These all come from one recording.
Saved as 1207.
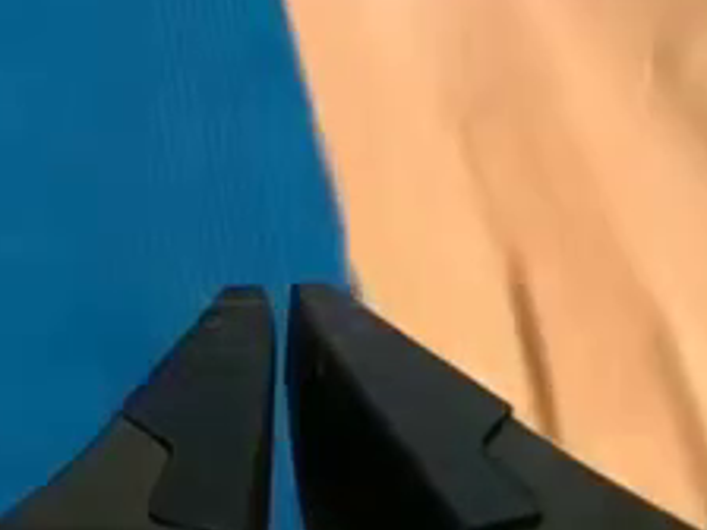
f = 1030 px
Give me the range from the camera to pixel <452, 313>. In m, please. 0.238 m
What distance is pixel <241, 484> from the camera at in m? 0.066 m
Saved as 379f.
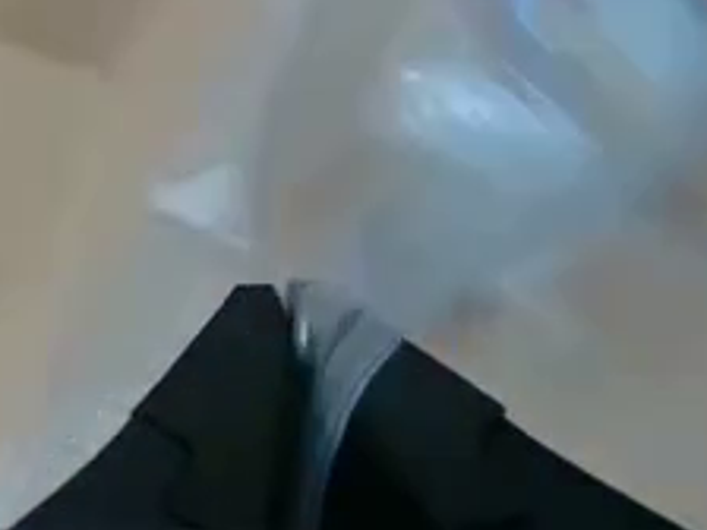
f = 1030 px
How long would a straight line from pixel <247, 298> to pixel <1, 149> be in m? 0.132 m
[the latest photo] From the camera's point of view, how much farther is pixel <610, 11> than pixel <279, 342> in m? 0.131 m
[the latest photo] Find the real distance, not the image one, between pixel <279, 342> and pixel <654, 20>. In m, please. 0.157 m
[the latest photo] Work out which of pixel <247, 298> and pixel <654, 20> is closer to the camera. Pixel <247, 298>
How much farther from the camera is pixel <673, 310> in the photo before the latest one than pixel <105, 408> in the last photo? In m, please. 0.063 m
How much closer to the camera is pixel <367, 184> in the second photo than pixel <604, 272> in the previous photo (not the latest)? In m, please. 0.050 m
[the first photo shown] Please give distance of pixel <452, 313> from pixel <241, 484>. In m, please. 0.174 m
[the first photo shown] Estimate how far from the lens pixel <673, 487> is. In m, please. 0.228 m
